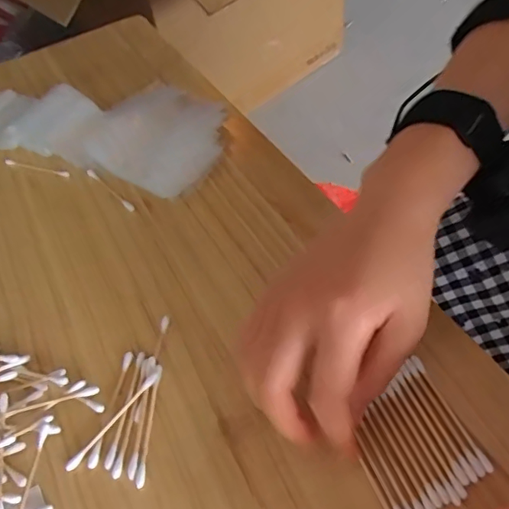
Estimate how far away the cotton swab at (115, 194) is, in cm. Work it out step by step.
Edge pixels: (86, 170), (134, 211)
Physical span ~ 5.3 cm
Span in pixels = sqrt((134 - 86)**2 + (211 - 170)**2) = 63 px
Focal length ~ 510 px
Depth = focal length * physical span / span in pixels = 510 * 5.3 / 63 = 42.9 cm
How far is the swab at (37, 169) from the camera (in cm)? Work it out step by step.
Edge pixels: (4, 161), (70, 175)
Physical span ~ 6.0 cm
Span in pixels = sqrt((70 - 4)**2 + (175 - 161)**2) = 67 px
Depth = focal length * physical span / span in pixels = 510 * 6.0 / 67 = 45.7 cm
